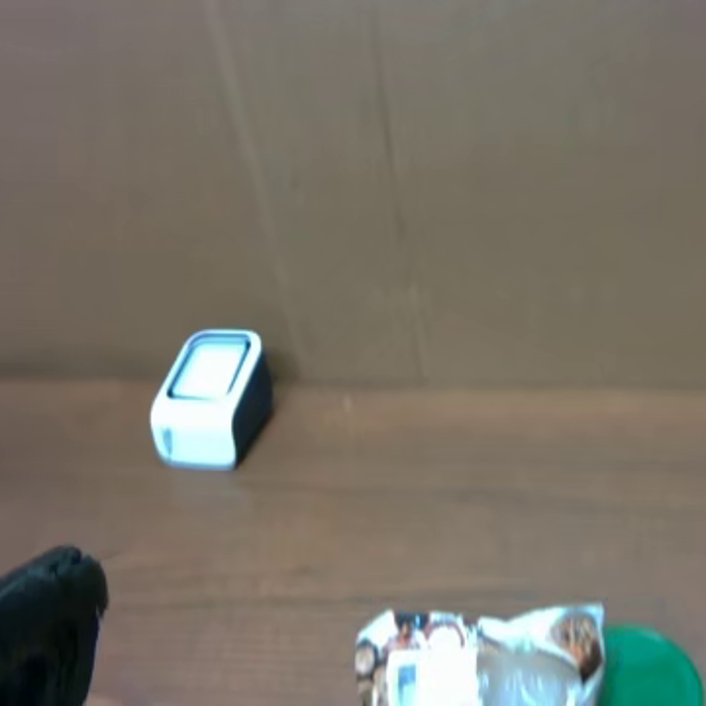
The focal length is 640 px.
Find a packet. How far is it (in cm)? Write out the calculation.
Location: (432, 657)
Edge pixels: (355, 655), (603, 655)
Span in pixels = 603 - 355 = 248 px
True span ≈ 13.2 cm
Depth = focal length * true span / span in pixels = 640 * 13.2 / 248 = 34.1 cm
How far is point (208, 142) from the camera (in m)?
0.62
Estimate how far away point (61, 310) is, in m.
0.78
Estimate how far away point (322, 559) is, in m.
0.51
